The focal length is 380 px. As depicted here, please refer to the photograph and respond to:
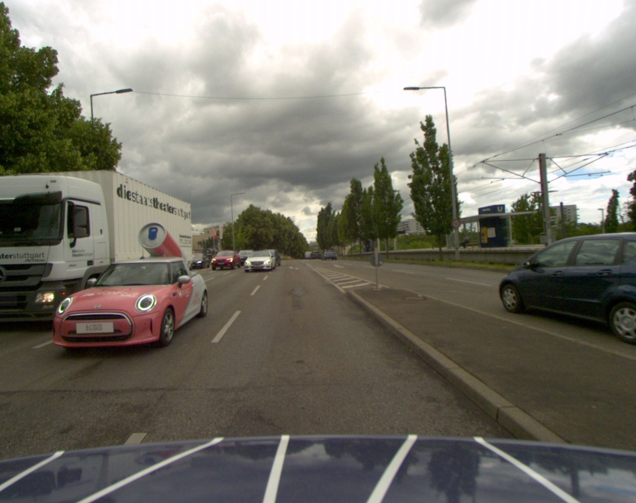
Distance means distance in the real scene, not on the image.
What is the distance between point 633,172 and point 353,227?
31.3 metres

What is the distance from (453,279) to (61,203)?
14361 mm

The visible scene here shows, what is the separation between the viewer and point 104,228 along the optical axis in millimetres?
8872

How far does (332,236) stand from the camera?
65.0m

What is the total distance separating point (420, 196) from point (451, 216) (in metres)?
2.44

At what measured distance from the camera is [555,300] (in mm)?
7048

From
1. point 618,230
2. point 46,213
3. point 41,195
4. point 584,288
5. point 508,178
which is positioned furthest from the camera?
point 618,230

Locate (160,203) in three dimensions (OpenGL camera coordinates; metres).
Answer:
(-5.59, 1.70, -12.82)

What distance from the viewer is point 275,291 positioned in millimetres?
13854

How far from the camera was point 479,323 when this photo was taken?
289 inches

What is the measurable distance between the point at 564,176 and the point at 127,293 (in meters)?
29.8

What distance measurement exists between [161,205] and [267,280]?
7323 mm

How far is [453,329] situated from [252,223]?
69.6 meters

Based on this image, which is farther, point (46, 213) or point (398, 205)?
point (398, 205)

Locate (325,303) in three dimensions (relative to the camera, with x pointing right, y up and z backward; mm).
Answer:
(157, -1456, -10709)

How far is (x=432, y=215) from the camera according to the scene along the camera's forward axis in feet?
86.3

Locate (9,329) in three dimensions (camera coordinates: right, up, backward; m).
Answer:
(-7.09, -1.78, -8.06)

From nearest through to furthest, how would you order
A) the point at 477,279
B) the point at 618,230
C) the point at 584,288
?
the point at 584,288 → the point at 477,279 → the point at 618,230

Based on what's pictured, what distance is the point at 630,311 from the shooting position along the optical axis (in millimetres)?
5654

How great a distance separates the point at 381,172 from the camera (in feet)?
124

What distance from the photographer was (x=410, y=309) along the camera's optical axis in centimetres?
875

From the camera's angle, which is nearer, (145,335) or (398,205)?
(145,335)

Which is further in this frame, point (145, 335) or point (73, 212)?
point (73, 212)
